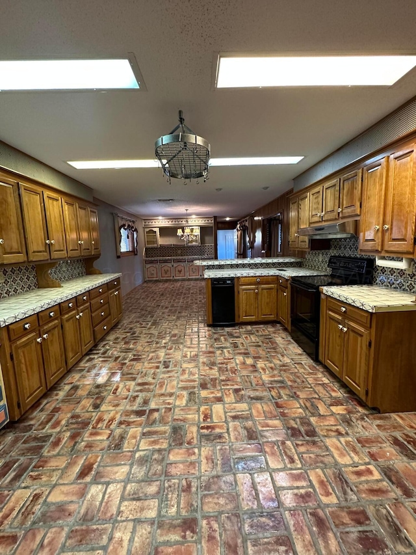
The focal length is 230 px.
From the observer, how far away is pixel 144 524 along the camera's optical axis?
1.20m

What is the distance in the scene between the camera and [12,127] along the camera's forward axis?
82.4 inches

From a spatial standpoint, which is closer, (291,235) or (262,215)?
(291,235)

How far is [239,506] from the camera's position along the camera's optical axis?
4.16 feet

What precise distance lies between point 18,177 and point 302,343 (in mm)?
3829

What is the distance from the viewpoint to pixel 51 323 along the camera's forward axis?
7.75 ft

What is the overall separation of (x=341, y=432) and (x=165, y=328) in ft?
9.66

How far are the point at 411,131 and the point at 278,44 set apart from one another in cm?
126

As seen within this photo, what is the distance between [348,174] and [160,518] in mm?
3330

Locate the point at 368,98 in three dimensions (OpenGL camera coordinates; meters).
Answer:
(1.29, 1.43, -1.85)

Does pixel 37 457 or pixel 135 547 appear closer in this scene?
pixel 135 547

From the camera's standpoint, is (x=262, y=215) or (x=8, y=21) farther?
(x=262, y=215)

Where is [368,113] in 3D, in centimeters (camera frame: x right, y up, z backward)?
(145, 148, -209)

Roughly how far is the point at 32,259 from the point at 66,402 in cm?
156

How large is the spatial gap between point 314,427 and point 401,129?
8.61ft

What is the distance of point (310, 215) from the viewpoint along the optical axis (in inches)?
136

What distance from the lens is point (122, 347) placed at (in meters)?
3.39

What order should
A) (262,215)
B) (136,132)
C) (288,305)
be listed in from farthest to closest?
1. (262,215)
2. (288,305)
3. (136,132)

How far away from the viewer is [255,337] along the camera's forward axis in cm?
359

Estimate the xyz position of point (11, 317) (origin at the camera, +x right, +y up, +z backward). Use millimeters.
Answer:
(-1577, -323, -1854)

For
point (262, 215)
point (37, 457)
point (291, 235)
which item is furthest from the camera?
point (262, 215)

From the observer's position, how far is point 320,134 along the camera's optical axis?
8.16 ft

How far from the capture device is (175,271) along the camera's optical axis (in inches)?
366
